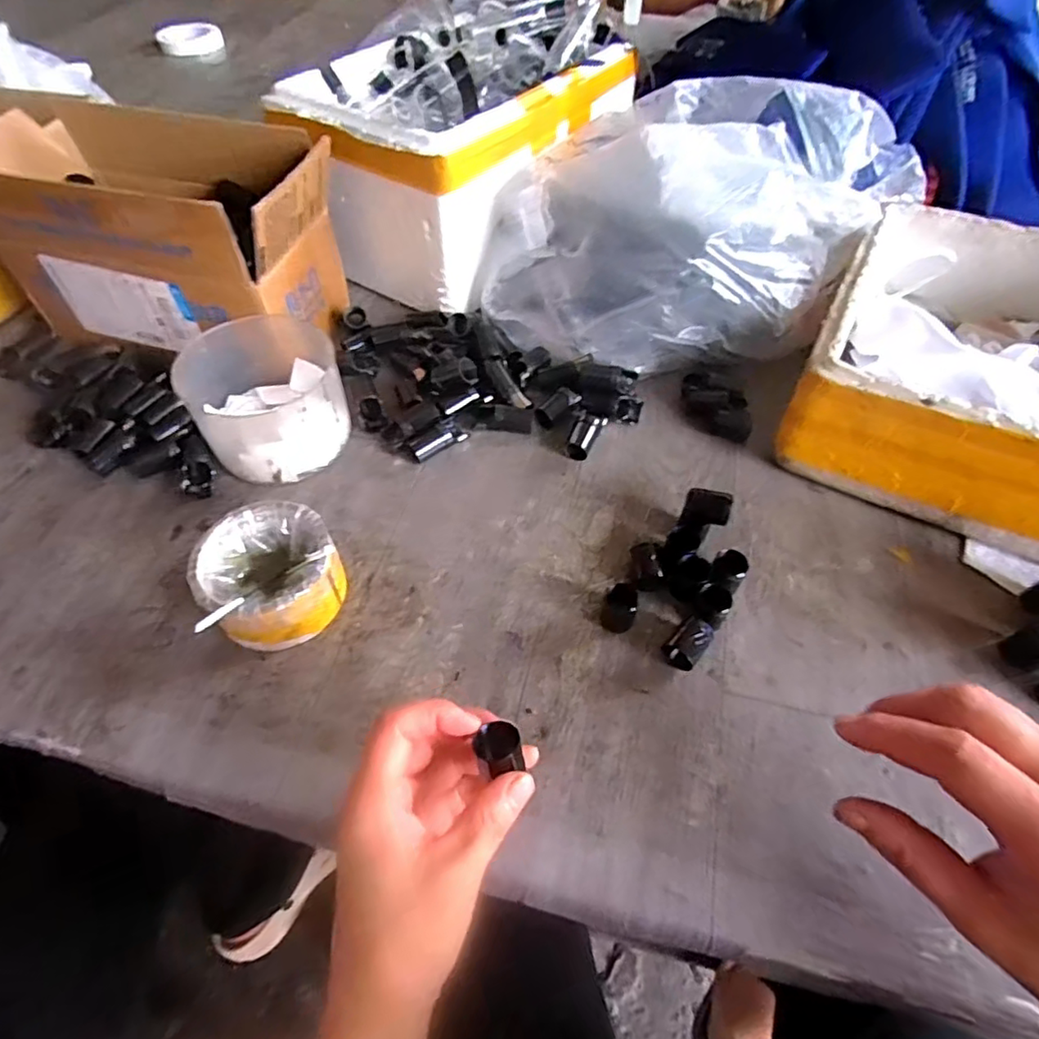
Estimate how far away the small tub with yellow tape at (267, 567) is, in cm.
39.9
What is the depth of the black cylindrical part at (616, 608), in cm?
39.8
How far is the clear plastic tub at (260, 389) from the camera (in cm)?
48.4
